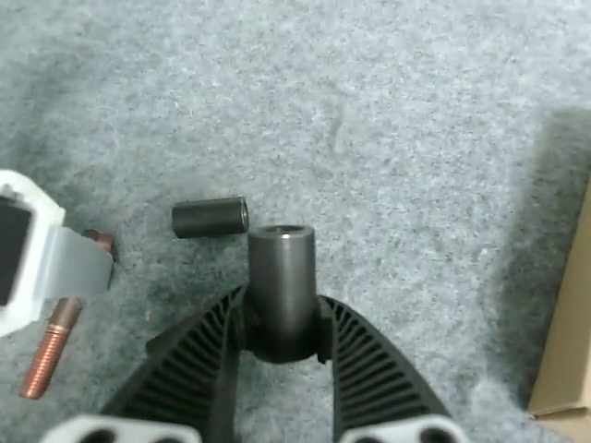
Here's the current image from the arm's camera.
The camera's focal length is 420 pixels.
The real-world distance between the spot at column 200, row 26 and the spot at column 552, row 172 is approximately 23.5 centimeters.
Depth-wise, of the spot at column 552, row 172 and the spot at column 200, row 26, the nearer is the spot at column 552, row 172.
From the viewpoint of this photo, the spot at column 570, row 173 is 21.5 centimeters away.
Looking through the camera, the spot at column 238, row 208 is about 19.3 centimeters away.
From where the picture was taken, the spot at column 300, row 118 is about 23.9 centimeters away.
